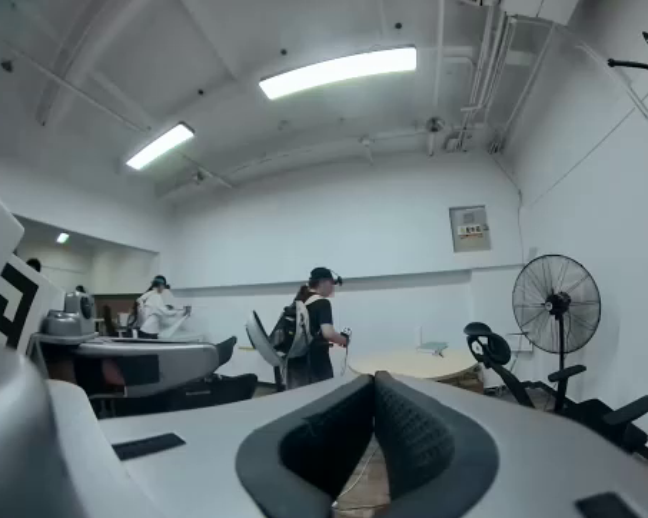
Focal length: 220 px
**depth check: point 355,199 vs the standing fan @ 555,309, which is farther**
Point 355,199

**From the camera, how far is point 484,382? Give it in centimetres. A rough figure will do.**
181 cm

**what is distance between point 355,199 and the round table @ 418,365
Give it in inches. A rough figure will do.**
86 in

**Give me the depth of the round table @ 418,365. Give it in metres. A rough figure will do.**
1.21 m

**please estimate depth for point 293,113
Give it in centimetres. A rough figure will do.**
246 cm

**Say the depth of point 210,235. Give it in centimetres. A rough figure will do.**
360 cm

